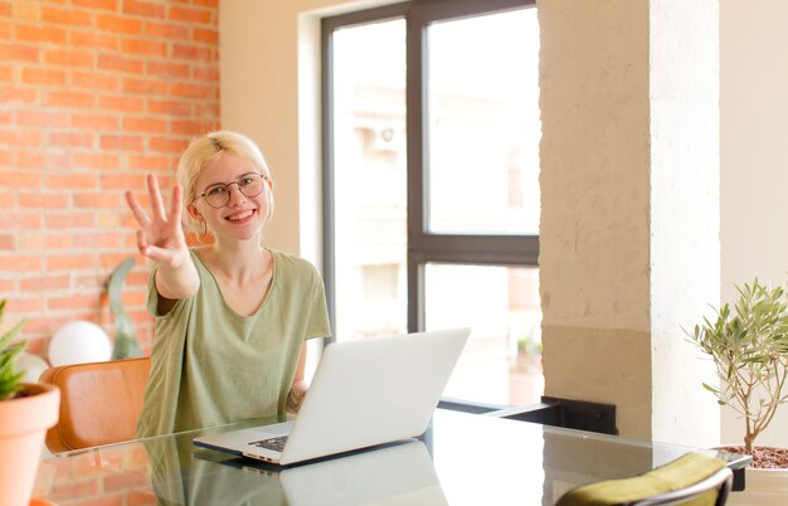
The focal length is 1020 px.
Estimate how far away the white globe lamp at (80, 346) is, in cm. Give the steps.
Endpoints: (46, 351), (112, 344)
Actual span ~ 25.2 cm
Span in pixels = sqrt((112 - 46)**2 + (351 - 344)**2) = 66 px
Distance from the camera = focal length * actual span / span in pixels = 1020 * 25.2 / 66 = 389.5 cm
